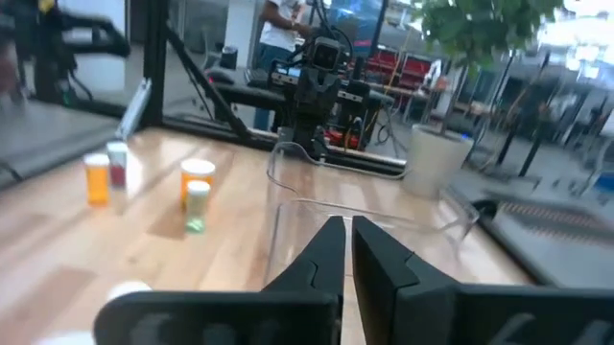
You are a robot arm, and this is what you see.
the point at [44, 163] observed depth: 0.4m
the point at [519, 95] observed depth: 3.7m
the point at [564, 87] observed depth: 3.5m
the point at [17, 144] observed depth: 0.5m
the point at [259, 173] observed depth: 0.6m
